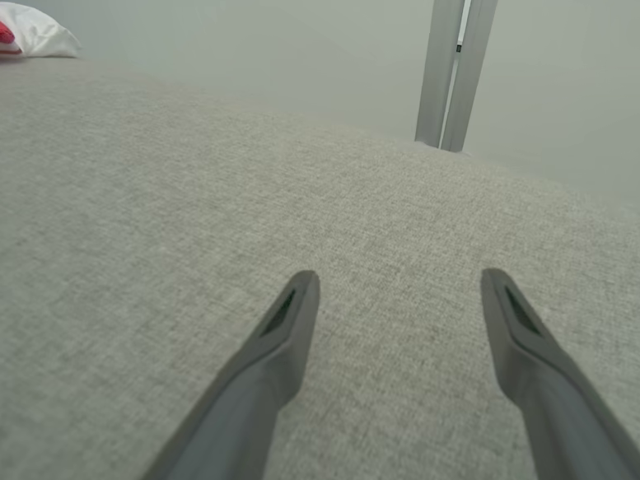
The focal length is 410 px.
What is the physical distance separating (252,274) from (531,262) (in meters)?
0.10

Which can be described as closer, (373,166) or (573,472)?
(573,472)

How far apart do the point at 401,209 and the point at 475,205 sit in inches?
1.37

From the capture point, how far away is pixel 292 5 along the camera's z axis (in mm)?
597

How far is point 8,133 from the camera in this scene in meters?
0.22

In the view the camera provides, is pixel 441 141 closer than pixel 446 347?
No

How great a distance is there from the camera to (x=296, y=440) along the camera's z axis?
0.09 meters

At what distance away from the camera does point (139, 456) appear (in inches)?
3.53

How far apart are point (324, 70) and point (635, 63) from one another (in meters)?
0.41

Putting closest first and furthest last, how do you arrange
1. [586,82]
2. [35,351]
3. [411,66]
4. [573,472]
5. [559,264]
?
[573,472]
[35,351]
[559,264]
[586,82]
[411,66]

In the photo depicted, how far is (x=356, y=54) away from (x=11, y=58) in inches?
15.53

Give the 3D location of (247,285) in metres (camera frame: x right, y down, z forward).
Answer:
(-0.022, 0.014, 0.130)

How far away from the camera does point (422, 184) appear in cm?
18.5

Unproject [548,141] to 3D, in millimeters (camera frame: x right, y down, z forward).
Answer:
(302, -132, 504)

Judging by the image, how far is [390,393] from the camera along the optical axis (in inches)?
3.88

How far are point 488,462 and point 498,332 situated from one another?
0.03 m

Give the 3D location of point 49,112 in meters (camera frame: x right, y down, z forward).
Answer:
(-0.150, -0.071, 0.248)

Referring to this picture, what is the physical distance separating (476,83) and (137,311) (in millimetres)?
527

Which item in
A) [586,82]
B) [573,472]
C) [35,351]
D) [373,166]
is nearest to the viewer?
[573,472]

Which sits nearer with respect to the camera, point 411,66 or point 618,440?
point 618,440

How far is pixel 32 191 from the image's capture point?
0.18m

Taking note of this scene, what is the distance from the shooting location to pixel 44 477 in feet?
0.29

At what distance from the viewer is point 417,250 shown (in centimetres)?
14.3
